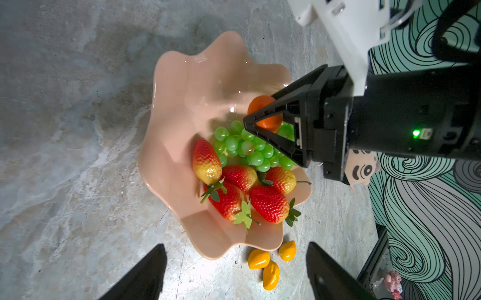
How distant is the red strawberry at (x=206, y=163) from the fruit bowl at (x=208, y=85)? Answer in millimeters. About 100 mm apart.
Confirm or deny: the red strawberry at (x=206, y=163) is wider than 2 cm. yes
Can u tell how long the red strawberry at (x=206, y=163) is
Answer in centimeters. 5.3 cm or so.
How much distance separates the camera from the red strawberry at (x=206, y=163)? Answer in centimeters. The depth is 19.7 cm.
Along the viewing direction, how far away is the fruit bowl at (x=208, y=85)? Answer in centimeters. The fruit bowl at (x=208, y=85) sits about 22.6 cm away.
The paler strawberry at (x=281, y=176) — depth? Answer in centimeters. 24.5 cm.
